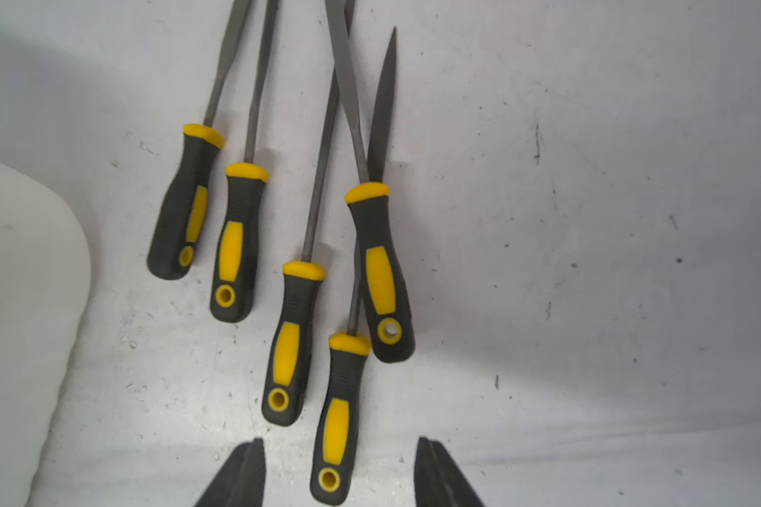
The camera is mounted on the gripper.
**Along the approach direction, how far must the gripper still advance to reach the loose files at column 298, row 342? Measure in metres.**
0.057

**Relative to my gripper, is the loose files at column 298, row 342 on the left or the right?**
left

